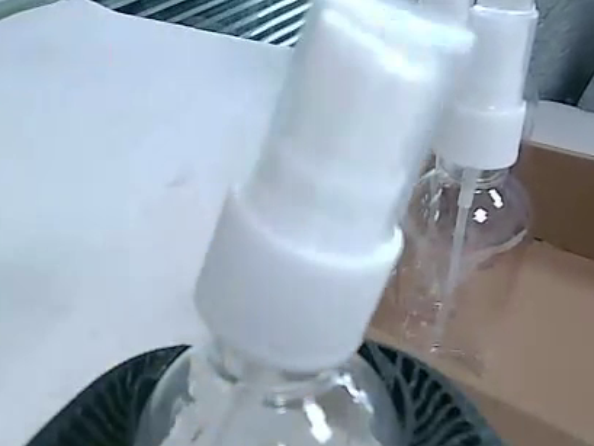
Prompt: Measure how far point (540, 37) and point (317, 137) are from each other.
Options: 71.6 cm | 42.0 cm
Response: 42.0 cm

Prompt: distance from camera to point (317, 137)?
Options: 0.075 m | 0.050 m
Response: 0.075 m

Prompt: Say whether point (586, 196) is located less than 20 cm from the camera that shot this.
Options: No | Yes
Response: No

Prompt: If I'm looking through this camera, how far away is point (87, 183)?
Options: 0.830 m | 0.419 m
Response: 0.419 m

